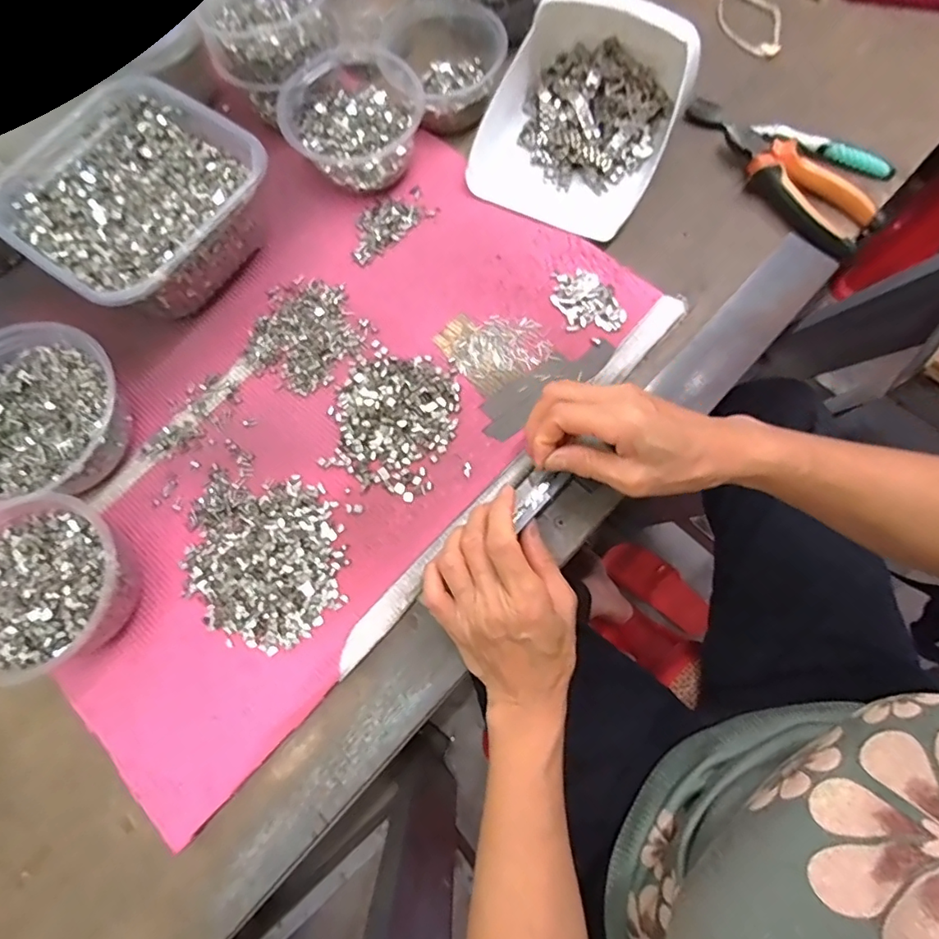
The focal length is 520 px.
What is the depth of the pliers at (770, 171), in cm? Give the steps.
Edge pixels: (692, 101), (862, 236)
Actual span across the line of sight ≈ 19.2 cm
Span in the image = √((862 - 692)² + (236 - 101)²) = 217 px
Distance = focal length · actual span / span in the image = 520 · 19.2 / 217 = 46.0 cm
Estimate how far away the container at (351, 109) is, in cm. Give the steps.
Edge pixels: (360, 43), (359, 193)
Actual span across the line of sight ≈ 13.1 cm
Span in the image = √((360 - 359)² + (193 - 43)²) = 150 px
Distance = focal length · actual span / span in the image = 520 · 13.1 / 150 = 45.4 cm
